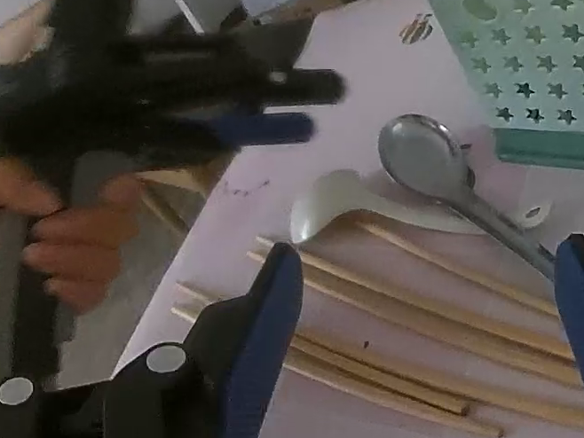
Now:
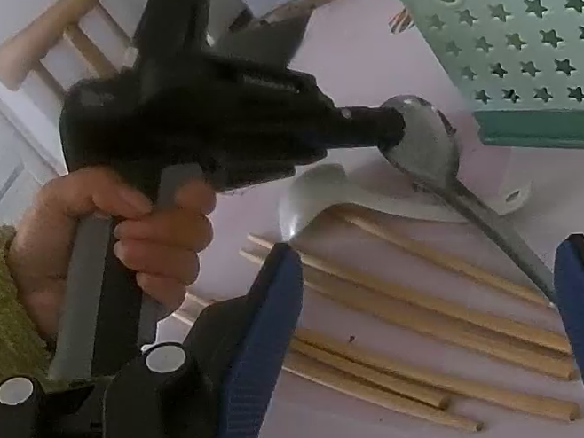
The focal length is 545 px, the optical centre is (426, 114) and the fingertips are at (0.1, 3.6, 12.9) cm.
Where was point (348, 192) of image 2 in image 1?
[364, 199]
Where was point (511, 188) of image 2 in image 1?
[531, 205]
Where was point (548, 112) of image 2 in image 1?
[569, 133]
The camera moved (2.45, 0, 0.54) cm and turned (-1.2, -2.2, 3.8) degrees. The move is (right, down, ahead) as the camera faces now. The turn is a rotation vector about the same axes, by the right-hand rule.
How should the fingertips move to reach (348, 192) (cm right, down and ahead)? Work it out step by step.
Same point in image 1: (364, 199)
Lens distortion: small
Corrected for the turn = (364, 199) rotated by (1.2, 2.2, -3.8) degrees = (391, 190)
Shift in x = 391 − 348 = 43 px
Pixels from centre = 391 − 426 = -35 px
Depth = (focal length × move right − pixels from centre × move ahead) ÷ shift = (545 × 2.45 − (-35) × 0.54) ÷ 43 = (1335.25 − (-18.9)) ÷ 43 = 1354.15 ÷ 43 = 31.5 cm
Right of the camera = (x − centre x) × depth ÷ focal length = (348 − 426) × 31.5 ÷ 545 = -4.5 cm
Down from the camera = (y − centre y) × depth ÷ focal length = (192 − 114) × 31.5 ÷ 545 = 4.5 cm
From the fingertips = (right, down, depth) − fingertips = (-4.5, 4.5, 31.5) − (0.1, 3.6, 12.9) = (-4.6, 0.9, 18.6) cm
Would the fingertips close on that exact spot? no
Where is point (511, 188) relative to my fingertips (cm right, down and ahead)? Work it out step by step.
Same point in image 1: (531, 205)
Lens distortion: small
Corrected for the turn = (531, 205) rotated by (1.2, 2.2, -3.8) degrees = (558, 186)
Shift in x = 558 − 511 = 47 px
Pixels from centre = 558 − 426 = 132 px
Depth = (focal length × move right − pixels from centre × move ahead) ÷ shift = (545 × 2.45 − 132 × 0.54) ÷ 47 = (1335.25 − 71.28) ÷ 47 = 1263.97 ÷ 47 = 26.9 cm
Right of the camera = (x − centre x) × depth ÷ focal length = (511 − 426) × 26.9 ÷ 545 = 4.2 cm
Down from the camera = (y − centre y) × depth ÷ focal length = (188 − 114) × 26.9 ÷ 545 = 3.7 cm
From the fingertips = (right, down, depth) − fingertips = (4.2, 3.7, 26.9) − (0.1, 3.6, 12.9) = (4.1, 0.1, 14.0) cm
Would the fingertips close on that exact spot? no
